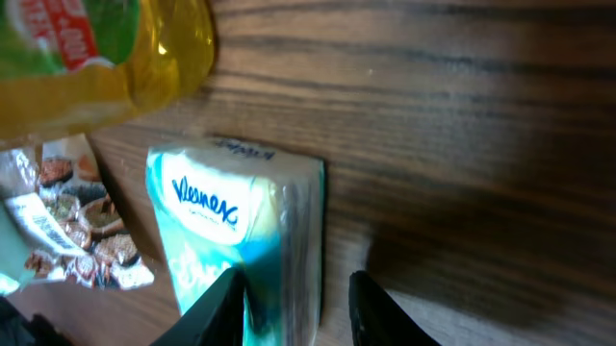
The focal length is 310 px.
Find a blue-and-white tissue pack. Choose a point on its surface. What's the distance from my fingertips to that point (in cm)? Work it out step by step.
Where the fingertips would meet: at (304, 285), depth ≈ 9.5 cm
Blue-and-white tissue pack: at (236, 190), depth ≈ 8.2 cm
Forward = object depth - fingertip depth = 8.2 - 9.5 = -1.3 cm
Right of the fingertips ≈ -1.8 cm
Down from the fingertips ≈ -3.0 cm
Straight-line distance = √(forward² + right² + down²) = √((-1.3)² + (-1.8)² + (-3.0)²) = 3.7 cm
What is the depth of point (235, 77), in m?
0.101
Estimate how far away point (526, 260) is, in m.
0.074
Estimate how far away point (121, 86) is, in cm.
8.0
